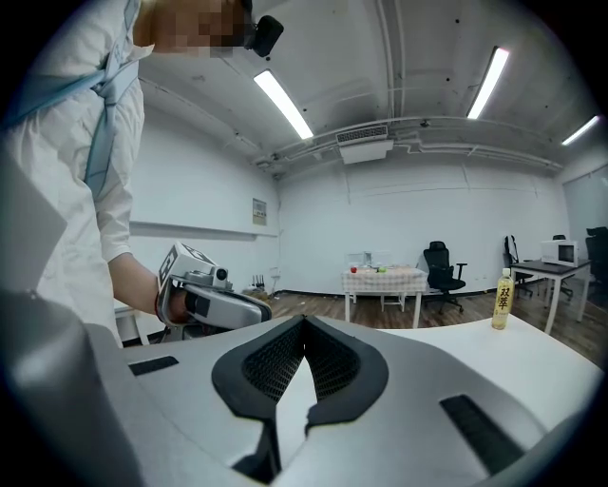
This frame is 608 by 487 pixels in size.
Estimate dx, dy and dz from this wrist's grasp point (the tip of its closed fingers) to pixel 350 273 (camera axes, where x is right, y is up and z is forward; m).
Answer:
(0.557, -0.304, 1.616)

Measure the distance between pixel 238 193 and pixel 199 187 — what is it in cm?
75.4

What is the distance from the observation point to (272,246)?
324.5 centimetres

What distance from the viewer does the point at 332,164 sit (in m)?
2.92

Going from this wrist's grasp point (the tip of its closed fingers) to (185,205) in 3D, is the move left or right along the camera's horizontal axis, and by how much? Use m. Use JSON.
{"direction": "left", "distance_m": 1.610}

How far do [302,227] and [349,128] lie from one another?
6.886ft

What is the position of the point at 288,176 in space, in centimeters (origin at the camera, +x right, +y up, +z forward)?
(-43.0, 167.9, 331.5)

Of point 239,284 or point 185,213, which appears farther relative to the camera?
point 239,284

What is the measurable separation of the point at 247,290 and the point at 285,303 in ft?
2.54

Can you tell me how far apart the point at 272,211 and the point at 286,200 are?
457mm

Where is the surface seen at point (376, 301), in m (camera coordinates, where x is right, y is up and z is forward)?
(1.352, -1.093, 2.473)

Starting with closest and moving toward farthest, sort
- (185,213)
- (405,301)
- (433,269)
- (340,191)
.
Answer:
(185,213)
(433,269)
(405,301)
(340,191)

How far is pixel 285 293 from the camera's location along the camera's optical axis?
10.893 ft

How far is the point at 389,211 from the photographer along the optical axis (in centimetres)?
247.3

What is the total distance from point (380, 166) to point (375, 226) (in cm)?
125.8

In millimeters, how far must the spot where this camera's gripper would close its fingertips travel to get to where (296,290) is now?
3284

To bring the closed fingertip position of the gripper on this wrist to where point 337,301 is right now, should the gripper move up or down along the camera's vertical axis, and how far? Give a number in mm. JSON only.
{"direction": "down", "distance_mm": 1069}

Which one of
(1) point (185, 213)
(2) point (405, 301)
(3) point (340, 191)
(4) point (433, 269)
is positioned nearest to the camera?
(1) point (185, 213)

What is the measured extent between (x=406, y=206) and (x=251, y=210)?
2.98 m

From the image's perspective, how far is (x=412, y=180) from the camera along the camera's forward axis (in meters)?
2.28

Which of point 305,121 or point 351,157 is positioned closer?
point 305,121

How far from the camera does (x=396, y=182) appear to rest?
2409 millimetres

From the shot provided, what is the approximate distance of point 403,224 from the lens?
237.4 cm

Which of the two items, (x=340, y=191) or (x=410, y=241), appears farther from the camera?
(x=340, y=191)

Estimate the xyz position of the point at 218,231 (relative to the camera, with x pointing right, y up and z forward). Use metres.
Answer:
(-1.409, 0.214, 2.118)

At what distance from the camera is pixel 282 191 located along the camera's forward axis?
11.180ft

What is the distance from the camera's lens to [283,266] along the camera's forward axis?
3.36m
